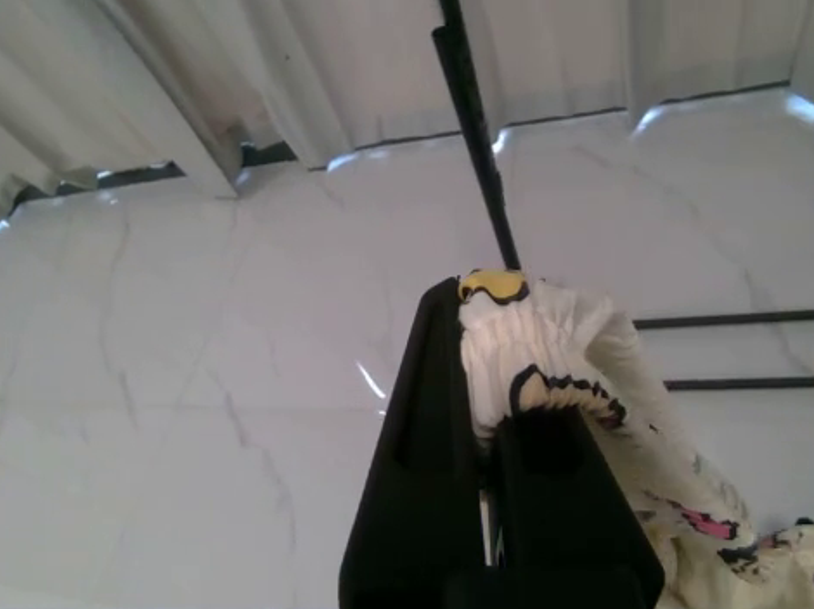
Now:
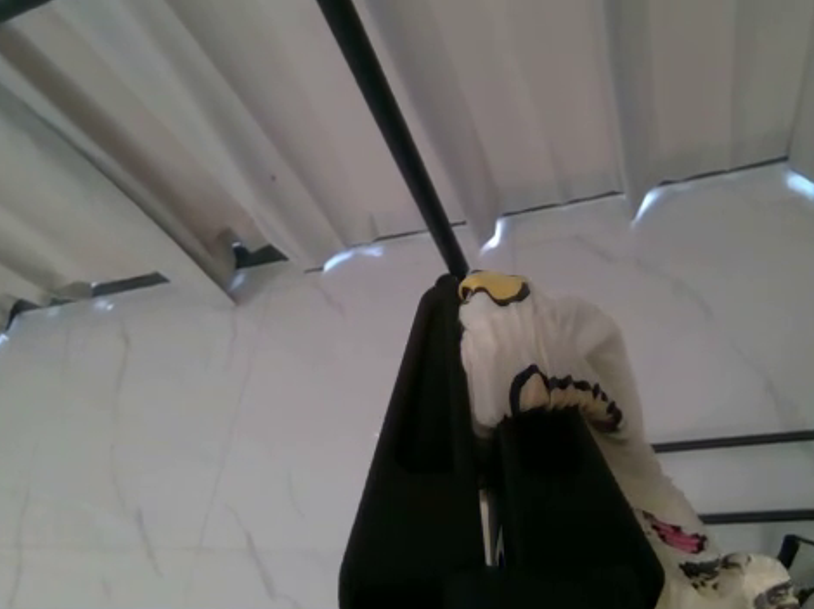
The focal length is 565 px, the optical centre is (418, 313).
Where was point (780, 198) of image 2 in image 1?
[779, 119]
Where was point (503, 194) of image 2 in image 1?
[510, 103]
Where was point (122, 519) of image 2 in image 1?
[106, 380]
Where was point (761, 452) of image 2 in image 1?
[732, 332]
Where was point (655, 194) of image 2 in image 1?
[658, 111]
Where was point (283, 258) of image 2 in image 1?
[289, 157]
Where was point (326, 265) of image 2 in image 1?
[331, 165]
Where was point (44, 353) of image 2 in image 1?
[45, 237]
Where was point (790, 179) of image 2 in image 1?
[790, 101]
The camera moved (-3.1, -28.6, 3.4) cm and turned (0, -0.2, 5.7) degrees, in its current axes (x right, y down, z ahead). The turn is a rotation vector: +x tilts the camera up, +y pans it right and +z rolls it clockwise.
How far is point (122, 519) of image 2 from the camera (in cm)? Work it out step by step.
Same point in image 1: (106, 380)
Lens distortion: small
Without the rotation = (106, 380) rotated by (0, 0.2, -5.7) degrees = (117, 410)
Shift in y = 410 - 519 = -109 px
Pixels from centre = 410 - 313 = 97 px
Depth = (focal length * move down - pixels from centre * move ahead) / shift = (565 * (-28.6) - 97 * 3.4) / (-109) = (-16159 - 329.8) / (-109) = -16488.8 / (-109) = 151.3 cm
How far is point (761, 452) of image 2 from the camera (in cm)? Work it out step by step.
Same point in image 1: (732, 332)
Lens distortion: small
Without the rotation = (732, 332) rotated by (0, 0.2, -5.7) degrees = (735, 301)
Shift in y = 301 - 452 = -151 px
Pixels from centre = 301 - 313 = -12 px
Depth = (focal length * move down - pixels from centre * move ahead) / shift = (565 * (-28.6) - (-12) * 3.4) / (-151) = (-16159 - (-40.8)) / (-151) = -16118.2 / (-151) = 106.7 cm
